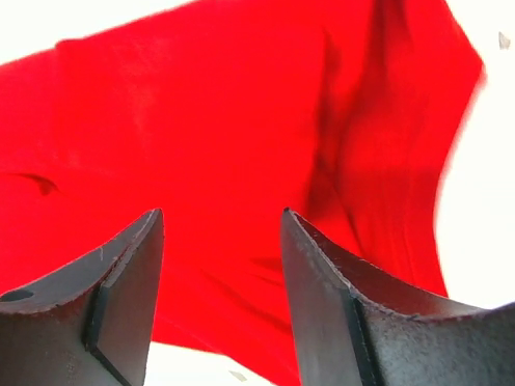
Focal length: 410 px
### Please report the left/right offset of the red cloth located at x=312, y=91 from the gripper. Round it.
right: 4 cm

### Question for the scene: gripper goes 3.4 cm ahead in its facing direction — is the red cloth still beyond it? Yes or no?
yes

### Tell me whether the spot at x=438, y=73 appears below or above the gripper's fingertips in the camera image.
above

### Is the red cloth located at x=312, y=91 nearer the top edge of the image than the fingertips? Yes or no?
yes

